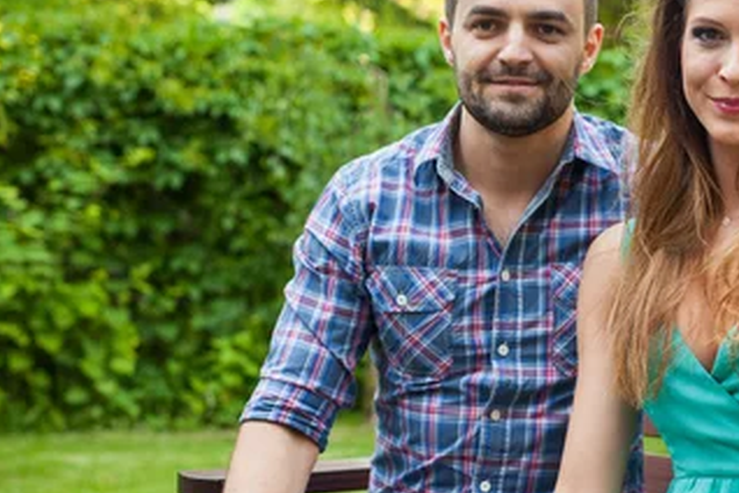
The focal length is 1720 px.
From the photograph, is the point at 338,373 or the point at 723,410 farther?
the point at 338,373

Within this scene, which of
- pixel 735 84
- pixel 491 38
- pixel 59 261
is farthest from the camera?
pixel 59 261

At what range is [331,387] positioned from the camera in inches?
121

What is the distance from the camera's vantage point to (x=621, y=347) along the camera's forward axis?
2586mm

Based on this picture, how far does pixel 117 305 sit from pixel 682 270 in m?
6.56

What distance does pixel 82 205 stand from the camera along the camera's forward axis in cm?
879

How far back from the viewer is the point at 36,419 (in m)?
8.70

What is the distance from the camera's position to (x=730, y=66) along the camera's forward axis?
8.15 ft

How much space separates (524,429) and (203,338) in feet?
20.0

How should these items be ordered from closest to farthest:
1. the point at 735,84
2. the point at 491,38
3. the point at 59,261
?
the point at 735,84
the point at 491,38
the point at 59,261

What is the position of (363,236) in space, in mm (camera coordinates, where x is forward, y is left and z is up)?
(3178, 10, 19)

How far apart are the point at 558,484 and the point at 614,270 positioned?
0.35m

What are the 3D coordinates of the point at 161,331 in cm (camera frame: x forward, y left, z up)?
(889, 106, -43)

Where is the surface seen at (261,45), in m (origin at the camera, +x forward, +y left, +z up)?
(8.97, 0.56, 1.04)

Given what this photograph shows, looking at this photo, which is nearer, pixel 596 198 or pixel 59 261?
pixel 596 198

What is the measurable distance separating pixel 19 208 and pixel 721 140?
635 centimetres

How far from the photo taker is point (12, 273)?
27.6 ft

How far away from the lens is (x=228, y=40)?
8.87 meters

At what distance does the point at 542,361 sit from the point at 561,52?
55 centimetres

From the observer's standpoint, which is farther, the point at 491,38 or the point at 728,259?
the point at 491,38

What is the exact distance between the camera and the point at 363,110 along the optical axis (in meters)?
8.61

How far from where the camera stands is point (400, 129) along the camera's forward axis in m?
8.54

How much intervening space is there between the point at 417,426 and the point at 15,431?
591 centimetres
